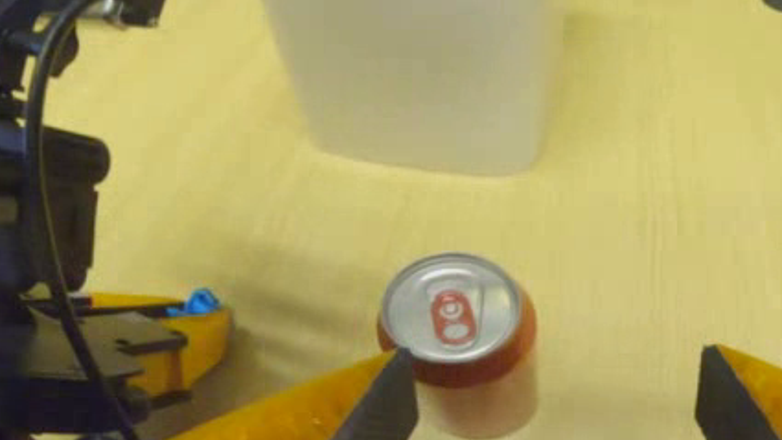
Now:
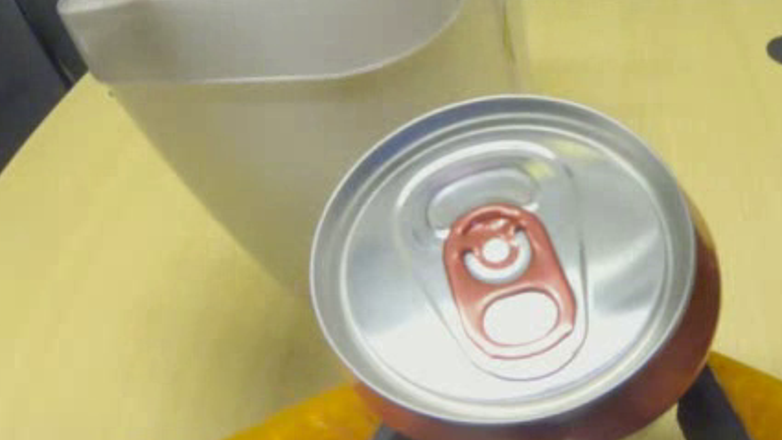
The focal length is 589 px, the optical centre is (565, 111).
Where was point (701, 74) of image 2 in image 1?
[705, 8]
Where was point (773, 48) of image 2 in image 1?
out of view
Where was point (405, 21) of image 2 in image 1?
out of view
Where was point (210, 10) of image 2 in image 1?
out of view
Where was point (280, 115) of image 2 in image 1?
out of view
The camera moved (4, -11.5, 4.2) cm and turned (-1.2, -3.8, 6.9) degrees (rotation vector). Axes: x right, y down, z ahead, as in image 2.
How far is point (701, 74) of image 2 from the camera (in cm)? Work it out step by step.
Match in image 1: (705, 8)
Lens distortion: too large to triangulate
Depth ≈ 55.3 cm
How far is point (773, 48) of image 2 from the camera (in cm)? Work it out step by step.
Match in image 1: out of view, so can't triangulate
Depth ≈ 57.2 cm
